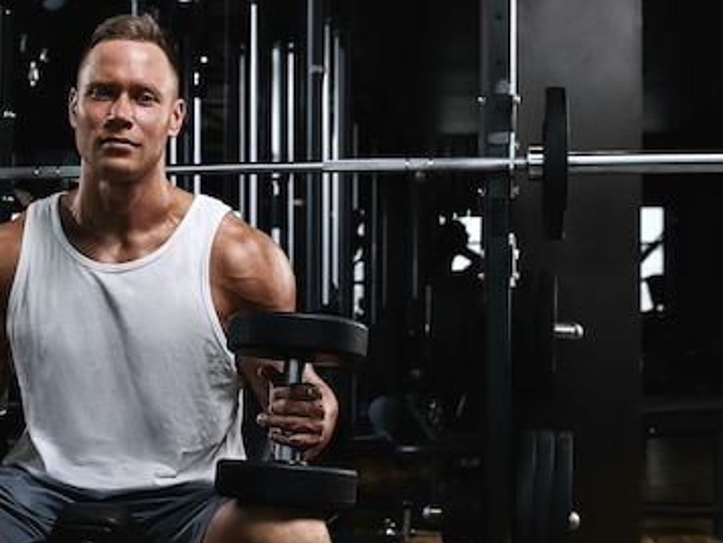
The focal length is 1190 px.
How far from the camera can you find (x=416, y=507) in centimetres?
314

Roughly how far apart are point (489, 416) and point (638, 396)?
2.72 feet

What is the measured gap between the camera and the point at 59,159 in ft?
9.08

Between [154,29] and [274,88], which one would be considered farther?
[274,88]

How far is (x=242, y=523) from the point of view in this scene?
1.46 metres

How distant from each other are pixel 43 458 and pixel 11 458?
9 centimetres

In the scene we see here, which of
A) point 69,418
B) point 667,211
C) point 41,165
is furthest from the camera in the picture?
point 667,211

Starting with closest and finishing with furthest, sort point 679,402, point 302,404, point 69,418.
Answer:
1. point 302,404
2. point 69,418
3. point 679,402

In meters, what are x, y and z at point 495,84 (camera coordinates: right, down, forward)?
(0.26, -0.37, 2.38)

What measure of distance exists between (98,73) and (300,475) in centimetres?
71

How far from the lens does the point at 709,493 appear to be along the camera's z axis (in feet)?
18.5

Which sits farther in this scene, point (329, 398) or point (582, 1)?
point (582, 1)

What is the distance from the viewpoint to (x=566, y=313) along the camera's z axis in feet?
10.2

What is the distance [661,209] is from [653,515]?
9.22 meters

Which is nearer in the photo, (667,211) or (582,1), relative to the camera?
(582,1)

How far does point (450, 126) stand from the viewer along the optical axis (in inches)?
422

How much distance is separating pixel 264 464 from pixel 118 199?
0.56 metres

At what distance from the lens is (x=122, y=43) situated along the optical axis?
1776 millimetres

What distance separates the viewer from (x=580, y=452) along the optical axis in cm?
311

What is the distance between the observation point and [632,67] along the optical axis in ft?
10.1

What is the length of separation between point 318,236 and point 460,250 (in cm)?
65

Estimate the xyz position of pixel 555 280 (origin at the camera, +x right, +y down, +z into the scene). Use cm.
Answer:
(45, 2, 283)

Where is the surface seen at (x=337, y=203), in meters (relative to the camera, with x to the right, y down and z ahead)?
(-0.08, -0.21, 3.77)
